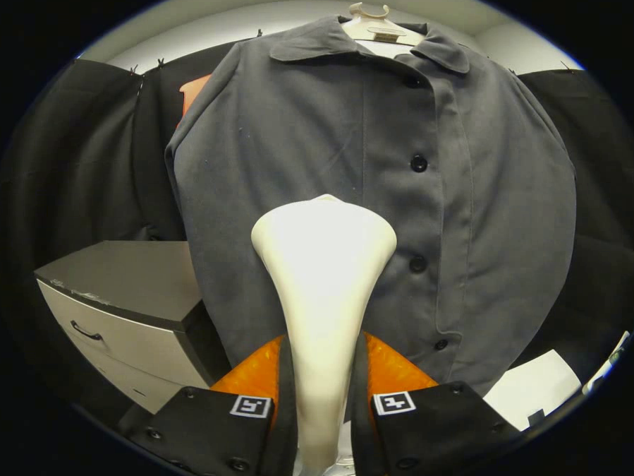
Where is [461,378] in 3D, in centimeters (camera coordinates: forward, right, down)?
(20.6, 19.3, 21.6)

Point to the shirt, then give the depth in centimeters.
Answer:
[304,148], 18.4 centimeters

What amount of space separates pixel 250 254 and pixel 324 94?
0.591 feet

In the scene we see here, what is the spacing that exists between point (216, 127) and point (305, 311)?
190 mm

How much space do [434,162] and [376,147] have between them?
2.11 inches

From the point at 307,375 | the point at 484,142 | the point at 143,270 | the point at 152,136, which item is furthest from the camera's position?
the point at 152,136

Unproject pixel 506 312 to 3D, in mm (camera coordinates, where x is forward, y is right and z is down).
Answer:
(186, 219, 98)

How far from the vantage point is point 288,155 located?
0.18 metres

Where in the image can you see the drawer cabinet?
(127, 311)

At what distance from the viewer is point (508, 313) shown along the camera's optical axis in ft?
0.61

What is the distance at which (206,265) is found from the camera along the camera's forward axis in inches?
6.88

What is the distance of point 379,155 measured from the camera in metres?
0.18

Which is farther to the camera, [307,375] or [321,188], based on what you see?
[321,188]

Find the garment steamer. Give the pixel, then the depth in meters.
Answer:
(323, 263), 0.136 meters

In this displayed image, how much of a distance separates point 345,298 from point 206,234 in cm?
12.2

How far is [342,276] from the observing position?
134 millimetres

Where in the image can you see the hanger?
[374, 23]

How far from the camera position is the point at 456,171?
17.5 cm

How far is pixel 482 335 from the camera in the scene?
0.19m

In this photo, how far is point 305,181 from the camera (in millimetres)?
188

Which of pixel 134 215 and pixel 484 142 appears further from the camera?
pixel 134 215

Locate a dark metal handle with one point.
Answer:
(85, 331)
